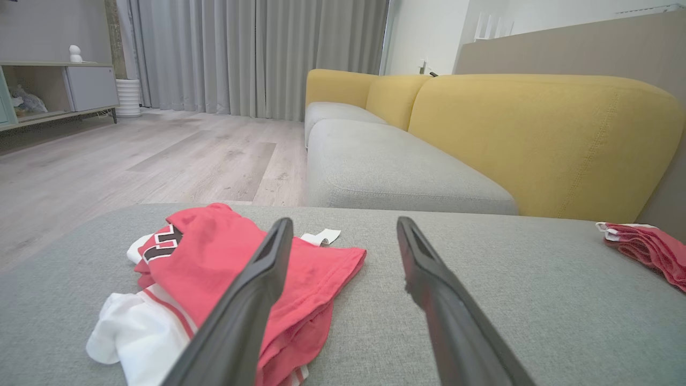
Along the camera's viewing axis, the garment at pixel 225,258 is 0.20 m out.
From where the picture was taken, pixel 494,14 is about 1.56 m away.
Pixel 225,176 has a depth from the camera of 1.46 m.
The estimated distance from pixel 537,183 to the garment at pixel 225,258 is 0.82 m.
